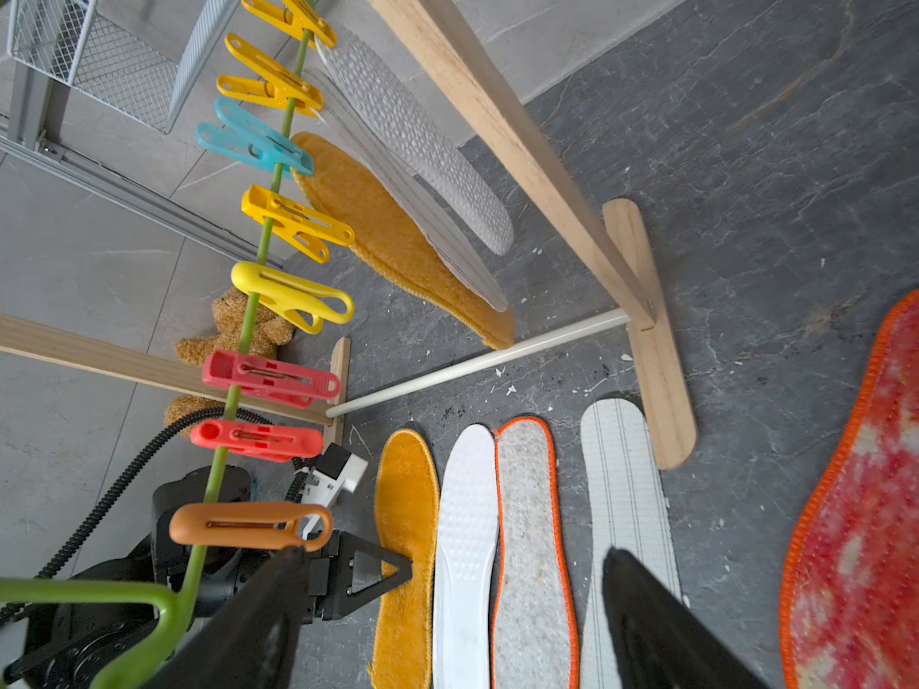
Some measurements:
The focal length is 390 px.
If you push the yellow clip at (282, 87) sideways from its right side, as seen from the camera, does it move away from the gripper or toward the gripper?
away from the gripper
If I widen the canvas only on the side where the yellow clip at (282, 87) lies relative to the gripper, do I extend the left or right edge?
left
